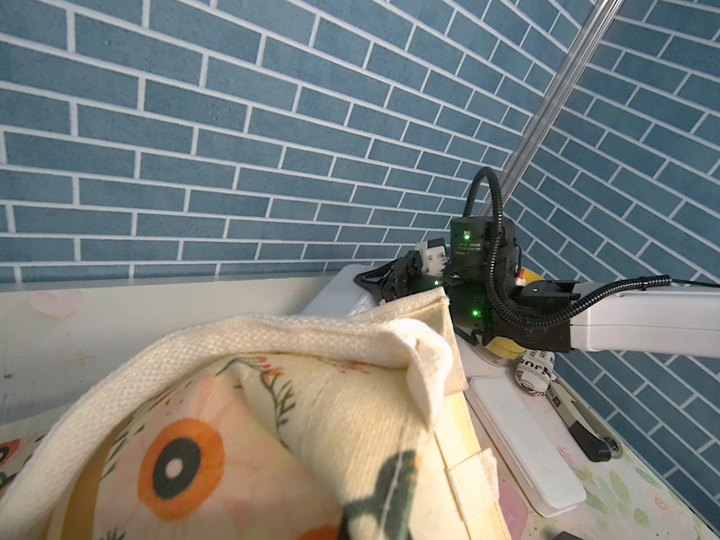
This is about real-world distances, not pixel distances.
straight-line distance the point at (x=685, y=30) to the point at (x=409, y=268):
67.0cm
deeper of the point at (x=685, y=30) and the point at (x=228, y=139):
the point at (x=685, y=30)
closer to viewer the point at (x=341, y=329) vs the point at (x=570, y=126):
the point at (x=341, y=329)
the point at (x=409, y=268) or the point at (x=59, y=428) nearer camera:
the point at (x=59, y=428)
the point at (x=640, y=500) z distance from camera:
57.3cm
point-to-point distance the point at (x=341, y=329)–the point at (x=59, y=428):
9.9cm
